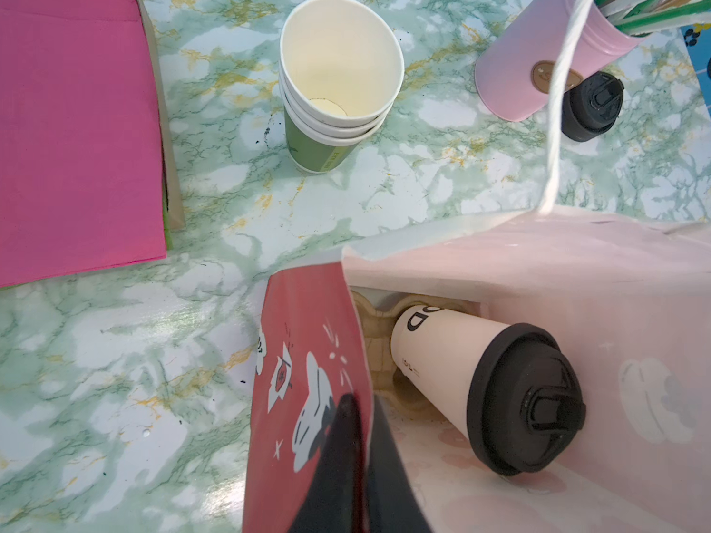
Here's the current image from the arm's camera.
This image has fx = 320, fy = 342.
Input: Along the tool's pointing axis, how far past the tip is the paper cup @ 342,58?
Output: 22.2 cm.
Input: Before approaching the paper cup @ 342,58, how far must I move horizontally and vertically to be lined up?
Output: Left by 0.8 cm; up by 8.8 cm.
